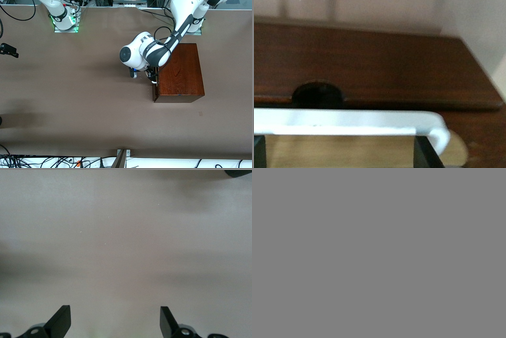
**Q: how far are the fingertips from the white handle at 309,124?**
3.4 cm.

